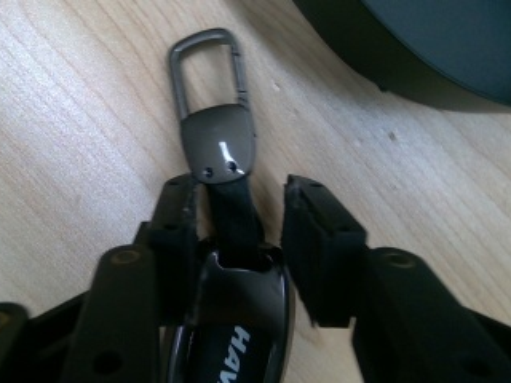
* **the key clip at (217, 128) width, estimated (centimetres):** 2
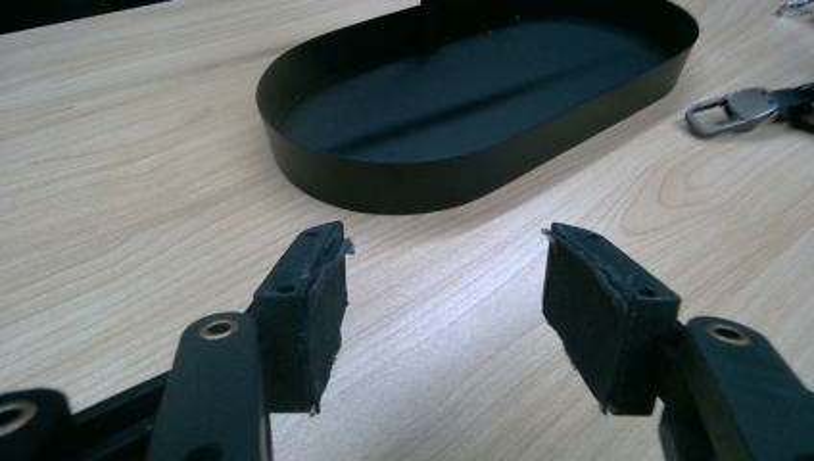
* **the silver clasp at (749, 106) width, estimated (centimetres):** 2
